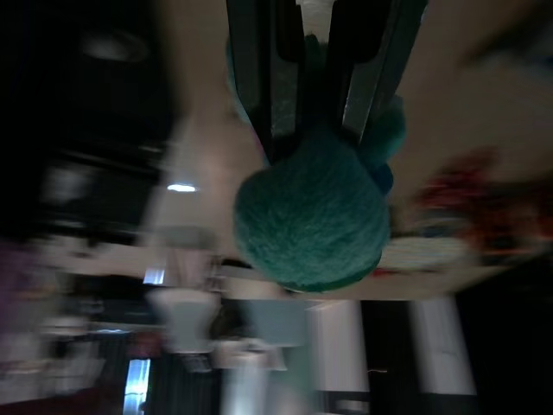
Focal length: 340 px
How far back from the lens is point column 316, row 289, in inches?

4 in

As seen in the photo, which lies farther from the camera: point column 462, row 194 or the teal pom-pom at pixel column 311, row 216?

point column 462, row 194

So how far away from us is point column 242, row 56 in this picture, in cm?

7 cm

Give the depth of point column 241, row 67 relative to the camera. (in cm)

7 cm

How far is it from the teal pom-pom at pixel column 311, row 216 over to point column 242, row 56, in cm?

4 cm

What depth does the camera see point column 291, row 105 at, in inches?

3 in

